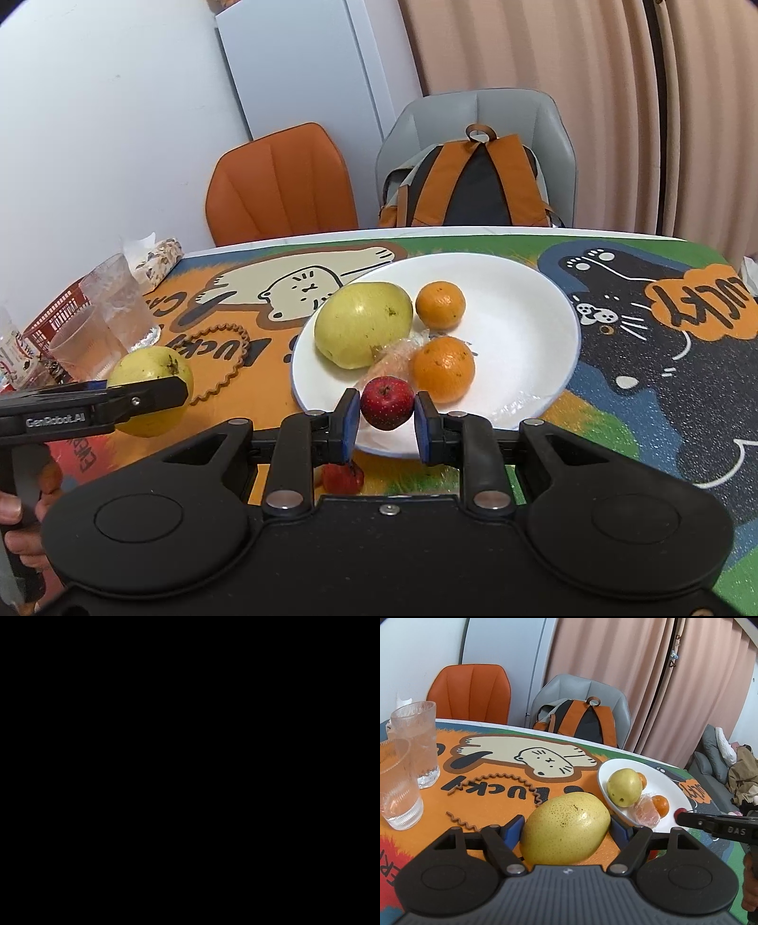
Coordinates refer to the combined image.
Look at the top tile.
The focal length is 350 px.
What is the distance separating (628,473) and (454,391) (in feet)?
0.524

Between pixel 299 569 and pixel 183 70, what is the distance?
4.229 ft

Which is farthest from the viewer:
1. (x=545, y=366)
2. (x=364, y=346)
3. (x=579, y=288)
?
(x=579, y=288)

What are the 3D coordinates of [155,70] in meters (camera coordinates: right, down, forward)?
(-0.708, -0.734, 0.696)

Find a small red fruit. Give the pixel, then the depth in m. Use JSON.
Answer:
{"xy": [387, 402], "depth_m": 0.128}

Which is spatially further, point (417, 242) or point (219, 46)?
point (219, 46)

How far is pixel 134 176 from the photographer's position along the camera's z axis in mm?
737

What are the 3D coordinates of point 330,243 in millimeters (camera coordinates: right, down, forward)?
(-86, -101, 505)

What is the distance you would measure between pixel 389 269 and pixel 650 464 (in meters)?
0.265

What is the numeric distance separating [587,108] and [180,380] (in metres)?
1.488

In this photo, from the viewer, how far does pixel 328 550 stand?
0.045 m

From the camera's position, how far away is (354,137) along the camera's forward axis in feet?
3.288

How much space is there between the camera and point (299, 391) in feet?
0.740

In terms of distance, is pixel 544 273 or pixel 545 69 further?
pixel 545 69

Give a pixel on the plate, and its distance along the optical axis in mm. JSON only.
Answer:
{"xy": [521, 303], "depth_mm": 268}

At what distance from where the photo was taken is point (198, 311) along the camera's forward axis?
0.444 meters

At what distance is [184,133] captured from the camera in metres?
0.865

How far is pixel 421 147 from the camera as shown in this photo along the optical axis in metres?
0.771

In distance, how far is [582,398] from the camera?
21.1cm
